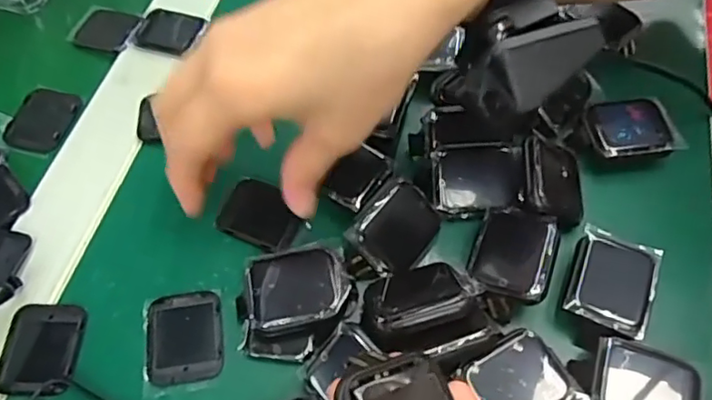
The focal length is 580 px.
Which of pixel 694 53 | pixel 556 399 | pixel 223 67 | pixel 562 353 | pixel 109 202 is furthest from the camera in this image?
pixel 694 53

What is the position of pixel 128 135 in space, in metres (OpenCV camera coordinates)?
(-0.125, -0.035, 0.317)

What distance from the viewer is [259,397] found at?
0.803 ft

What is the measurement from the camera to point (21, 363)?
9.93 inches

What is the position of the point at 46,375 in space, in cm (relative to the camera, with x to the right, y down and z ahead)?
(-13.3, 7.5, 24.9)

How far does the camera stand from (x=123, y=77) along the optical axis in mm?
336

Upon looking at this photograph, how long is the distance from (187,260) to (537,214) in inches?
6.67

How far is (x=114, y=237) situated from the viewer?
0.288 metres

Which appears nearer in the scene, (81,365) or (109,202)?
(81,365)

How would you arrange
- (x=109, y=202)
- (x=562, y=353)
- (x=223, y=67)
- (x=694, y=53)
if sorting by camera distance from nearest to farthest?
(x=223, y=67) < (x=562, y=353) < (x=109, y=202) < (x=694, y=53)

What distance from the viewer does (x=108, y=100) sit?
330mm

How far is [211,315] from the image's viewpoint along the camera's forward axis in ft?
0.867

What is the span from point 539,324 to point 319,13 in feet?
0.558

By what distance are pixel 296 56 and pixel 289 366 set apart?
131 mm

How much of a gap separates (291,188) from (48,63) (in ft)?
0.771

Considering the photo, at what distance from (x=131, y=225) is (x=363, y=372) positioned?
173 millimetres

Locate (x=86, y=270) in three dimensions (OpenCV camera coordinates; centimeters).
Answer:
(-13.0, 3.4, 27.8)

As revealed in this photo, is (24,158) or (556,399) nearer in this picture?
(556,399)

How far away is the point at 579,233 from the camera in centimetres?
27.6

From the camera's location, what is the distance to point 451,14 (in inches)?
8.30

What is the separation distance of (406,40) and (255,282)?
12.2 centimetres

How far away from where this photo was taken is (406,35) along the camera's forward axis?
0.689 feet

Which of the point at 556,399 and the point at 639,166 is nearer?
the point at 556,399
